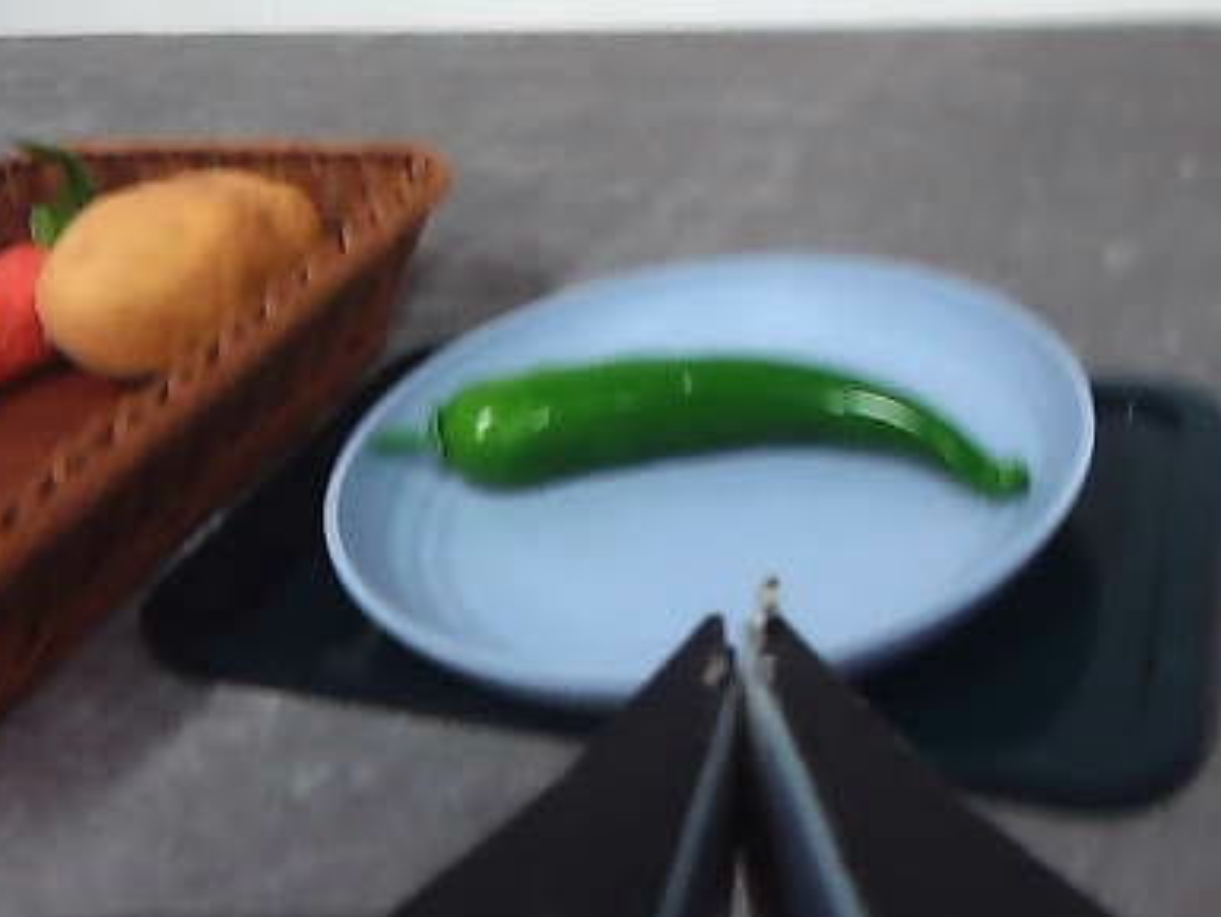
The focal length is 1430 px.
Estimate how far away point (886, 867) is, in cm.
8.6
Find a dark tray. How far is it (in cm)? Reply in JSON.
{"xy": [1073, 690], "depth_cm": 31.7}
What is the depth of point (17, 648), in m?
0.346
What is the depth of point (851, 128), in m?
0.651
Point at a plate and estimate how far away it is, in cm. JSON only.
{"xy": [559, 588], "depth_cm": 36.4}
